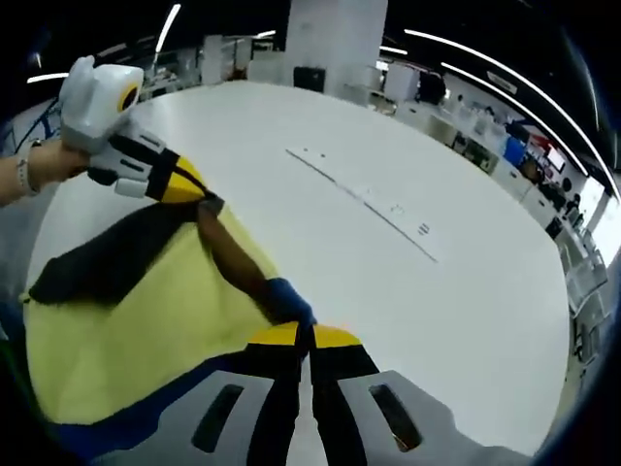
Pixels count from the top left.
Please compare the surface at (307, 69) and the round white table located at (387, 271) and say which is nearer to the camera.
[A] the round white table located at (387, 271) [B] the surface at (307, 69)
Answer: [A] the round white table located at (387, 271)
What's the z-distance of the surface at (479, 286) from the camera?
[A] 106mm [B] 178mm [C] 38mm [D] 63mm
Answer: [B] 178mm
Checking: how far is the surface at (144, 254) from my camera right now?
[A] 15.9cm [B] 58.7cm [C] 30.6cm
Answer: [A] 15.9cm
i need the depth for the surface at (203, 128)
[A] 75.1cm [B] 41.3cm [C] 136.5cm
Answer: [B] 41.3cm
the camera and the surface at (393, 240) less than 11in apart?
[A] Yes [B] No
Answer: [A] Yes
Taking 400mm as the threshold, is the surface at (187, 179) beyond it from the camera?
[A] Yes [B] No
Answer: [B] No
